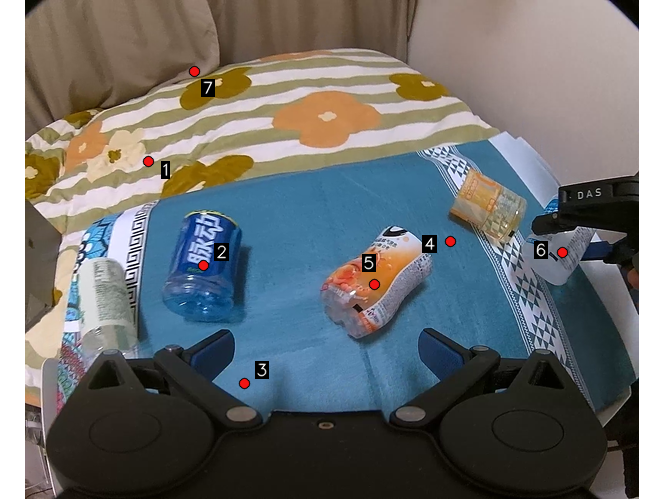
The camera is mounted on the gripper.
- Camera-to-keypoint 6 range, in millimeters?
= 200
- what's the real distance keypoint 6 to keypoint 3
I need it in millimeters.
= 313
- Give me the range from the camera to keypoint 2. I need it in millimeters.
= 217
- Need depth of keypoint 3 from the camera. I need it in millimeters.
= 226
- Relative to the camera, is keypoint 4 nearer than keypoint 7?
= yes
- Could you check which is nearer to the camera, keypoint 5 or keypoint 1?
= keypoint 5
